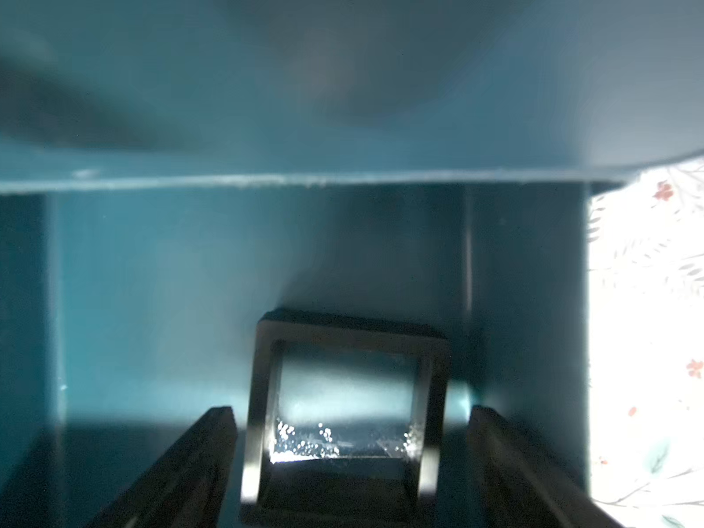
The drawer @ 160,297 would linger in the frame longest under a pan in which direction, right or left?
Left
If this image were displayed normally, would the part of the drawer @ 160,297 show up on the left or right half?
Left
